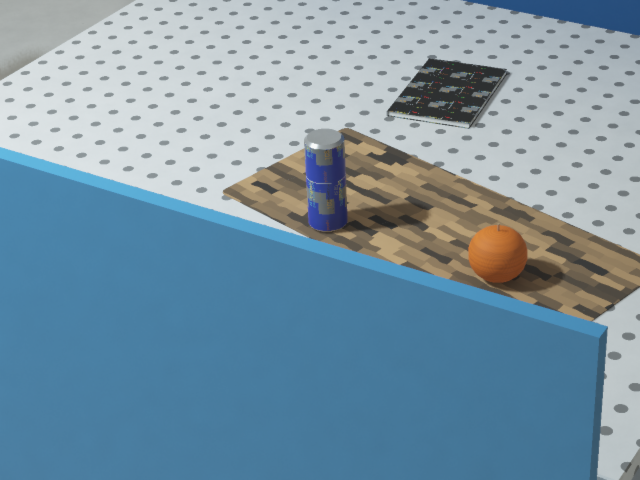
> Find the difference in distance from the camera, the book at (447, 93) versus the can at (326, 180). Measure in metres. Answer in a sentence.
The book at (447, 93) is 0.36 m farther back.
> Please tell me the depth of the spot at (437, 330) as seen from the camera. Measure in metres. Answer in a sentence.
The depth is 1.46 m.
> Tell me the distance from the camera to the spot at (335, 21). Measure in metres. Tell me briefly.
Looks like 2.60 m.
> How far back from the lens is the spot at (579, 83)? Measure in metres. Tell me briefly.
2.36 m, roughly.
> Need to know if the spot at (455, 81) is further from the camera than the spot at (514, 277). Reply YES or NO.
YES.
